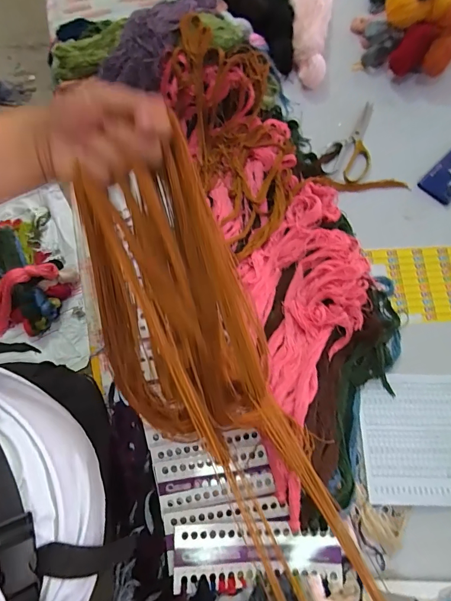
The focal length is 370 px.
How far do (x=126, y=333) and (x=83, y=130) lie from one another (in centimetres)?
20.6

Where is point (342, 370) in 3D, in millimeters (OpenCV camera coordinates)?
(203, 121, 653)

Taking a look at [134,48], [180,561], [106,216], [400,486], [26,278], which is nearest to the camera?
[106,216]

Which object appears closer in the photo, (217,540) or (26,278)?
(217,540)

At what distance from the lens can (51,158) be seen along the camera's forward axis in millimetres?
318

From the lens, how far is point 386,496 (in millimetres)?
603

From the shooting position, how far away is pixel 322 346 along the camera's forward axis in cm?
61.8

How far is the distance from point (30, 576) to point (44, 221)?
4.485 ft

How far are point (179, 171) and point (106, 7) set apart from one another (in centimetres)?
94.2

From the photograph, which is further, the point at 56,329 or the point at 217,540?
the point at 56,329

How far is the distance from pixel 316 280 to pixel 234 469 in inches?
13.62

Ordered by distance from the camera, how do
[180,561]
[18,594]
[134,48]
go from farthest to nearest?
1. [134,48]
2. [180,561]
3. [18,594]

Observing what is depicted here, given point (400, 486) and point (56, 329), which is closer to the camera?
point (400, 486)

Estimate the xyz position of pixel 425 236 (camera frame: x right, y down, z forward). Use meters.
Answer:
(0.409, -0.130, 0.775)

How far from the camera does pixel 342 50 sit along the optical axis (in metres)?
0.925

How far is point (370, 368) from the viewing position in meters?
0.665

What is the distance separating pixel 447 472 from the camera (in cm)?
61.7

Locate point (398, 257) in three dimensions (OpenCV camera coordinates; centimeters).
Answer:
(34.0, -8.6, 74.2)

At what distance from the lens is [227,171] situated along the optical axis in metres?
0.781

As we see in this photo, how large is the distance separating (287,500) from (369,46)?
3.287ft

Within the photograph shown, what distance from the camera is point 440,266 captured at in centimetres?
73.5

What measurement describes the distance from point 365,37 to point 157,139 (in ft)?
2.865

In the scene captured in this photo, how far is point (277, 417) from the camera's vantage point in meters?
0.355
